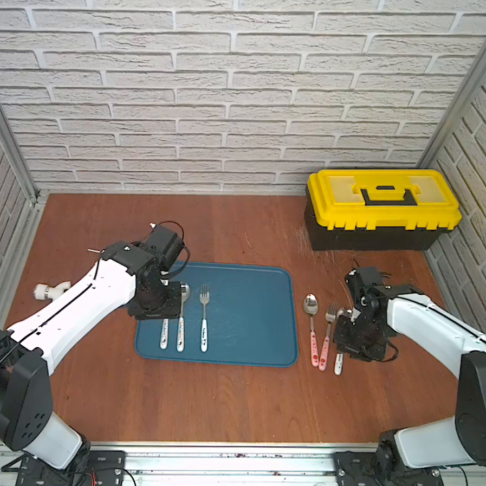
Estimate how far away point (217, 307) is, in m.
0.98
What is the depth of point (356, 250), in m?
1.10
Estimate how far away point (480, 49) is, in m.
0.91
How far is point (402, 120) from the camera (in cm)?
106.2
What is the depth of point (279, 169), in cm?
119.6
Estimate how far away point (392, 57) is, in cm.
92.8
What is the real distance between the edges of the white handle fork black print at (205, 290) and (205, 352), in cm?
16.0
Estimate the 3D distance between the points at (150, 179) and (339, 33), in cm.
64.5
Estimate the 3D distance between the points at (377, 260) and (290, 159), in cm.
37.7
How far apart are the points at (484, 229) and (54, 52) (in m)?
1.10
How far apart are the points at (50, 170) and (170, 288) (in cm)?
66.4
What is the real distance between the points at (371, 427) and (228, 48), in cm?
89.0
